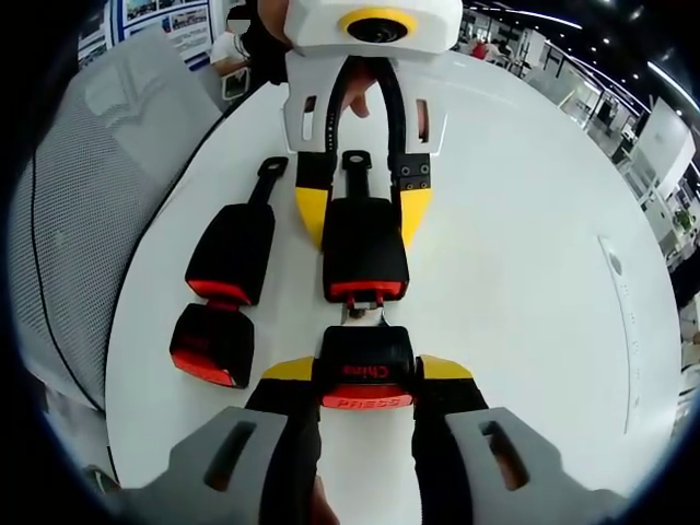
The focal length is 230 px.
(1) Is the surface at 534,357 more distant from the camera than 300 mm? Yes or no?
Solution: no
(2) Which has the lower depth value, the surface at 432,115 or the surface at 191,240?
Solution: That would be the surface at 432,115.
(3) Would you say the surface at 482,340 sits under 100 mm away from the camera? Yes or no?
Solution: no
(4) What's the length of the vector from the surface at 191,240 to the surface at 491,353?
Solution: Looks like 272 mm.
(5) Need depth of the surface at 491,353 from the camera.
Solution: Approximately 143 mm.
